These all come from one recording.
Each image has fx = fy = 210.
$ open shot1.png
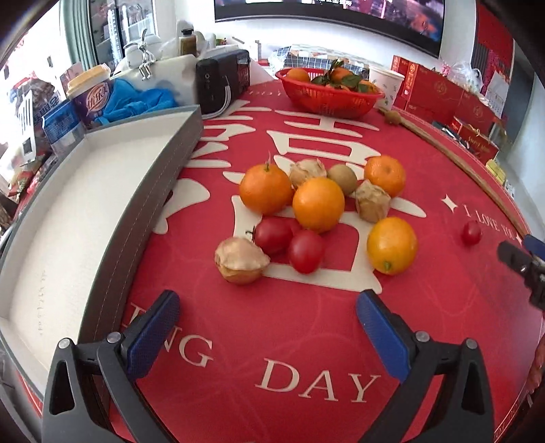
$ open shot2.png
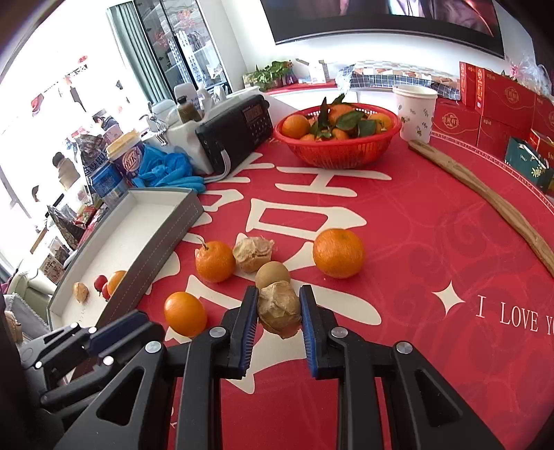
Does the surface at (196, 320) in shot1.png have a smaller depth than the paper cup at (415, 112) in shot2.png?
Yes.

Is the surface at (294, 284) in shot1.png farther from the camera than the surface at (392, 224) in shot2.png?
No.

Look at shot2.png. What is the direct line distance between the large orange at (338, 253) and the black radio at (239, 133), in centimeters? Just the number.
26.0

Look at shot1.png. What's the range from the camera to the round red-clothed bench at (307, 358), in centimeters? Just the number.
9.4

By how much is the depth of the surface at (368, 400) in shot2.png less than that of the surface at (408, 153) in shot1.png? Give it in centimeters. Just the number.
16.8

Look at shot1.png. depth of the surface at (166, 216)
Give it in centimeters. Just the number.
15.0

